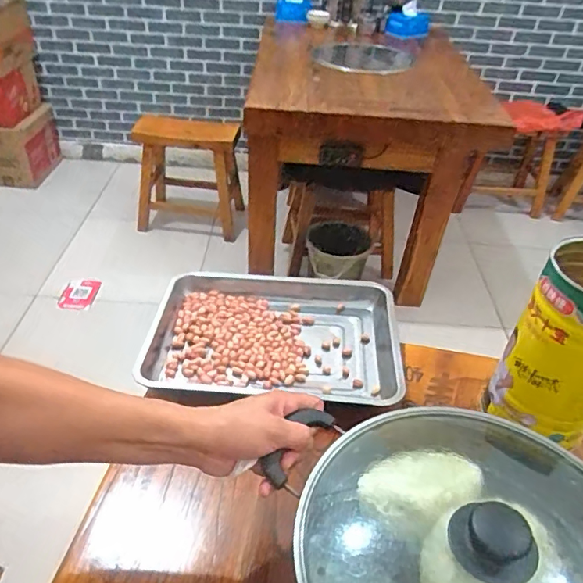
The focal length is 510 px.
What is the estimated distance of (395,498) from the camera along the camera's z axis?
1.295 ft

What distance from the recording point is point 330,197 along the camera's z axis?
7.547 ft

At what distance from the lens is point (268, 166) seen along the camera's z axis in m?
1.795

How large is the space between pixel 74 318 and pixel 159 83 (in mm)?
1365

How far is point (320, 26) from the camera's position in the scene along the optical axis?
2.330m

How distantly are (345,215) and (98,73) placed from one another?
4.624ft

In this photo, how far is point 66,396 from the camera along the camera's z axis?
0.390m

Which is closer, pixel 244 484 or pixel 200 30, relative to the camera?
pixel 244 484

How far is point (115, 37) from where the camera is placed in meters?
2.464

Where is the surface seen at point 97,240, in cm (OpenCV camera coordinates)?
(-86.9, -22.3, 229.0)

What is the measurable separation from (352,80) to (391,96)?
0.200 meters

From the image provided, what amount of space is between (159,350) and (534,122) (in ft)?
8.186

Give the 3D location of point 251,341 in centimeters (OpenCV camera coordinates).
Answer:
(-6.0, 7.4, 74.8)

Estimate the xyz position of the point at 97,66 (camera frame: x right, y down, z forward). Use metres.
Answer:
(-0.943, -1.076, 2.563)

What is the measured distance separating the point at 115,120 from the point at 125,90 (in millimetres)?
171

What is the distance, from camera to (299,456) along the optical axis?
0.431m

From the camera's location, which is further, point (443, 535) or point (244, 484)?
point (244, 484)

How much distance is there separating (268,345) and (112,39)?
226.2 cm

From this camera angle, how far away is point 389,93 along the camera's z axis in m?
1.627

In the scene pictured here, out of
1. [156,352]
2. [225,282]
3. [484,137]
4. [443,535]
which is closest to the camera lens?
[443,535]

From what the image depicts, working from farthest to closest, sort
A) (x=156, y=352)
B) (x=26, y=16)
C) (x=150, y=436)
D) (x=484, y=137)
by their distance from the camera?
(x=26, y=16)
(x=484, y=137)
(x=156, y=352)
(x=150, y=436)

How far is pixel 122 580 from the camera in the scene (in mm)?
468

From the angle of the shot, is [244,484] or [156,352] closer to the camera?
[244,484]
